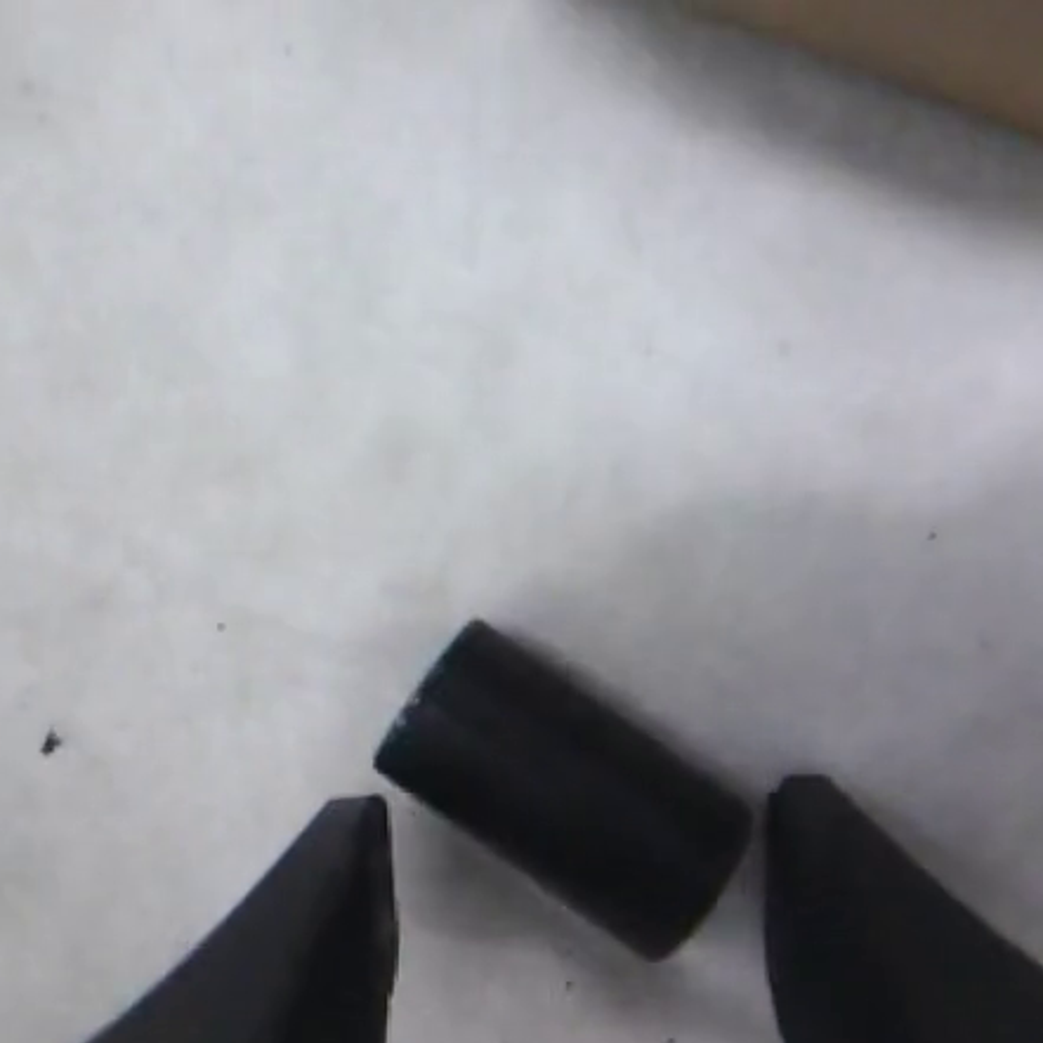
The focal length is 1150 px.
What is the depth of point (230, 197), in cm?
11.8
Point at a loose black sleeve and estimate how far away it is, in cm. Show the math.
Location: (569, 789)
Endpoints: (420, 687), (719, 894)
Apparent size = √((719 - 420)² + (894 - 687)²) = 364 px
Actual size ≈ 3.5 cm
Depth = focal length · actual size / apparent size = 1150 · 3.5 / 364 = 11.1 cm
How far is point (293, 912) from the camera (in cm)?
9.1
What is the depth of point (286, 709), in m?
0.129
